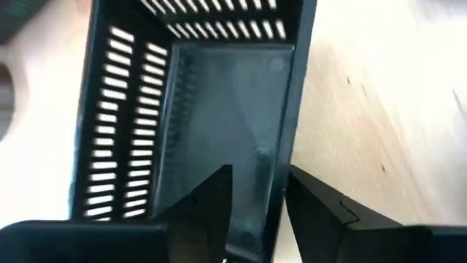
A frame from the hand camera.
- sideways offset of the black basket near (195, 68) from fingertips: left by 0.037 m
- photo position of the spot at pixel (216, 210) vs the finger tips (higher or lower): lower
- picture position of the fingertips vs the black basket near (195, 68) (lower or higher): lower
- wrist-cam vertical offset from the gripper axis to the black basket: up by 0.043 m
